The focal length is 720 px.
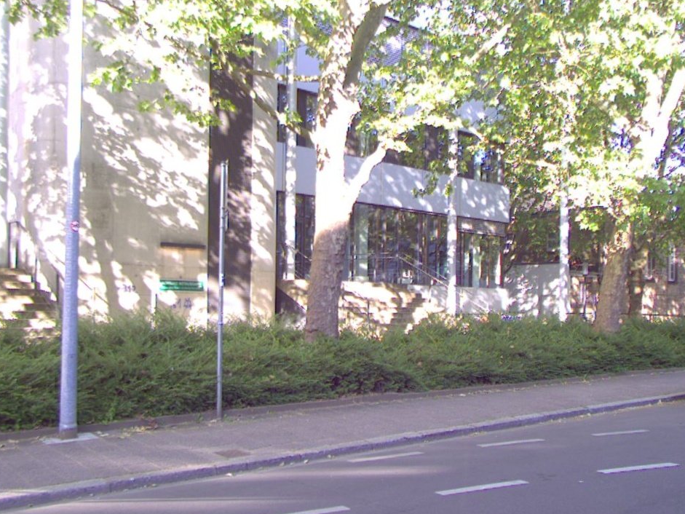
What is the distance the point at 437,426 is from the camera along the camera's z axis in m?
9.29

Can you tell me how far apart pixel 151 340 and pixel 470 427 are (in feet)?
14.7

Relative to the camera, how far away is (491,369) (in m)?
13.2

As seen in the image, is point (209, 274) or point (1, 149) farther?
point (209, 274)

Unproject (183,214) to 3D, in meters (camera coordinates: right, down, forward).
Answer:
(-3.99, -1.02, 18.07)

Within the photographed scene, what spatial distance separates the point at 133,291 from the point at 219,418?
8.79 meters

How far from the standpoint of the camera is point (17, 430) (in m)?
7.61

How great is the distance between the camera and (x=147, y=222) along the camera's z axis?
686 inches

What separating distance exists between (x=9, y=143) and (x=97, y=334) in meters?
9.65

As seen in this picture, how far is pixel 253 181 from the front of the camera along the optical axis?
19573 mm

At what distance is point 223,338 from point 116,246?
8532mm

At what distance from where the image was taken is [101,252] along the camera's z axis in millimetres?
16627

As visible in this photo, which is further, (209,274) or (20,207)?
(209,274)

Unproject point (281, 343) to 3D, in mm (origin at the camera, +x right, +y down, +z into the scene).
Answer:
(-987, 1335, 11503)

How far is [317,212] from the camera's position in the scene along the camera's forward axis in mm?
11472

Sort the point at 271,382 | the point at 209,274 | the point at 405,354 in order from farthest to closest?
the point at 209,274 → the point at 405,354 → the point at 271,382

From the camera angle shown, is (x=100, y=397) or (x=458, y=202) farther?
(x=458, y=202)

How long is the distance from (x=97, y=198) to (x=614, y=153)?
11548 mm

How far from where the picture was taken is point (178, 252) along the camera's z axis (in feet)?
58.9

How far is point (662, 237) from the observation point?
149 ft

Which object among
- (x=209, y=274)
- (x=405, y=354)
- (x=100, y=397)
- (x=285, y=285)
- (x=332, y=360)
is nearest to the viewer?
(x=100, y=397)

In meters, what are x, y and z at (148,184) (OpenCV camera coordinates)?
(-4.73, -1.68, 17.50)

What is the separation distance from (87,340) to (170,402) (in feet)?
4.53
